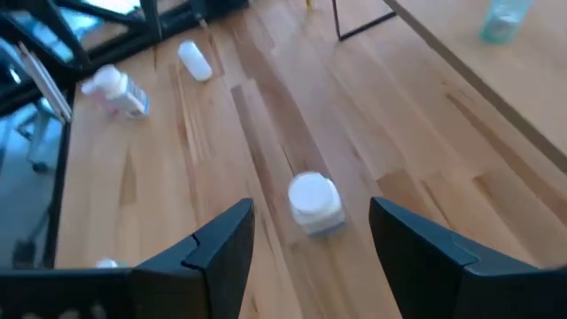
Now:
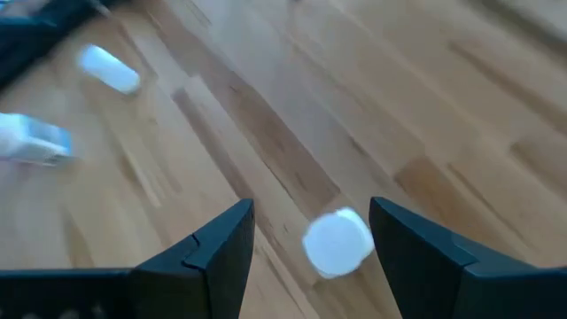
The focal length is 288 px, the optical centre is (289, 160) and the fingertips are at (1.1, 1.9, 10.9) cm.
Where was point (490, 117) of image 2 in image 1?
[465, 153]
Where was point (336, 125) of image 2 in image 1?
[344, 134]
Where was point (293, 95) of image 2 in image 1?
[319, 106]
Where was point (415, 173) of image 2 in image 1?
[393, 180]
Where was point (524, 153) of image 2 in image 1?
[486, 185]
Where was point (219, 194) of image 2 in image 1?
[242, 163]
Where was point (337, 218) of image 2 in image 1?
[317, 176]
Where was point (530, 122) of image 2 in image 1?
[496, 163]
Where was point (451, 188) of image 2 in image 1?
[419, 198]
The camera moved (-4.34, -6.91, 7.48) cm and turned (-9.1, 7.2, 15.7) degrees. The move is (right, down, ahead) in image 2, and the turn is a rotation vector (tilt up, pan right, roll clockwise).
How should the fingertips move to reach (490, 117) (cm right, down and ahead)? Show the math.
Same point in image 1: (465, 153)
Lens distortion: small
Without the rotation = (465, 153) rotated by (9.1, -7.2, -15.7) degrees = (409, 68)
Shift in x = 409 − 490 = -81 px
Pixels from centre = 409 − 289 = 120 px
Depth = (focal length × move right − pixels from centre × move ahead) ÷ shift = (288 × (-4.34) − 120 × 7.48) ÷ (-81) = (-1249.92 − 897.6) ÷ (-81) = -2147.52 ÷ (-81) = 26.5 cm
Right of the camera ≈ 18.7 cm
Down from the camera ≈ -4.0 cm
From the fingertips = (right, down, depth) − fingertips = (18.7, -4.0, 26.5) − (1.1, 1.9, 10.9) = (17.6, -5.9, 15.6) cm
Between the fingers? no
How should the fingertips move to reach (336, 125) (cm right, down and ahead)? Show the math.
Same point in image 1: (344, 134)
Lens distortion: small
Without the rotation = (344, 134) rotated by (9.1, -7.2, -15.7) degrees = (293, 79)
Shift in y = 79 − 125 = -46 px
Pixels from centre = 79 − 160 = -81 px
Depth = (focal length × move down − pixels from centre × move ahead) ÷ shift = (288 × (-6.91) − (-81) × 7.48) ÷ (-46) = (-1990.08 − (-605.88)) ÷ (-46) = -1384.2 ÷ (-46) = 30.1 cm
Right of the camera = (x − centre x) × depth ÷ focal length = (336 − 289) × 30.1 ÷ 288 = 4.9 cm
Down from the camera = (y − centre y) × depth ÷ focal length = (125 − 160) × 30.1 ÷ 288 = -3.7 cm
From the fingertips = (right, down, depth) − fingertips = (4.9, -3.7, 30.1) − (1.1, 1.9, 10.9) = (3.8, -5.6, 19.2) cm
Between the fingers? no
